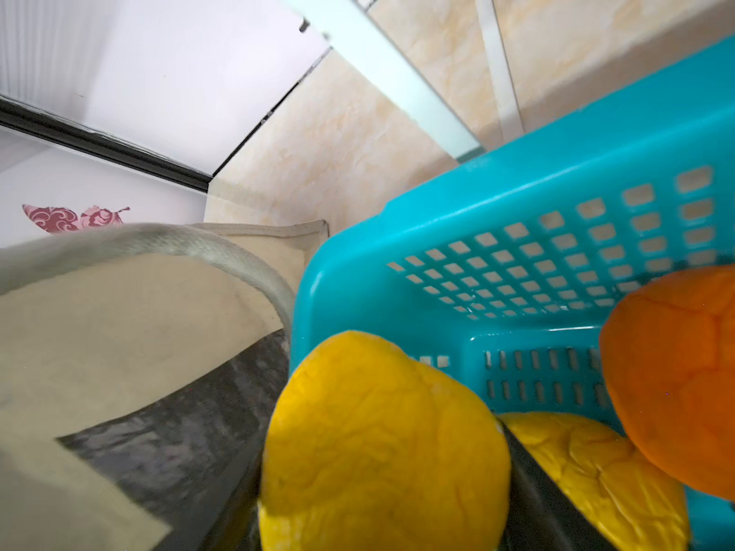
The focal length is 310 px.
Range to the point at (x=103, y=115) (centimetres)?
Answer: 57.7cm
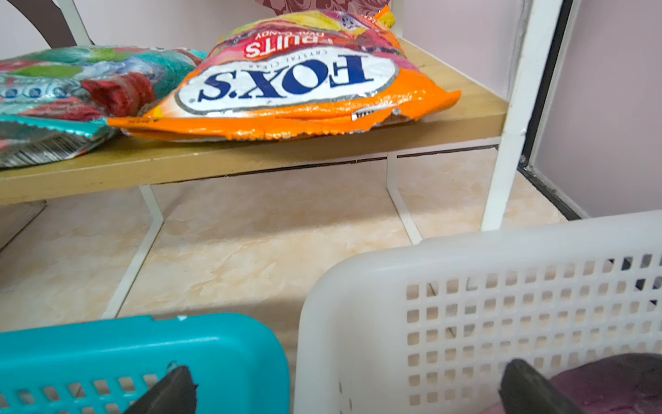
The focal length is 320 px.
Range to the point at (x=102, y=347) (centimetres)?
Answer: 13.6cm
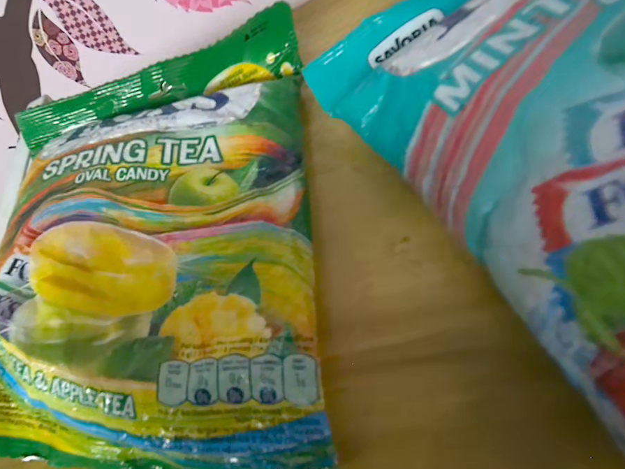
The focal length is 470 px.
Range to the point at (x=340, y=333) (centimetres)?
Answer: 14.1cm
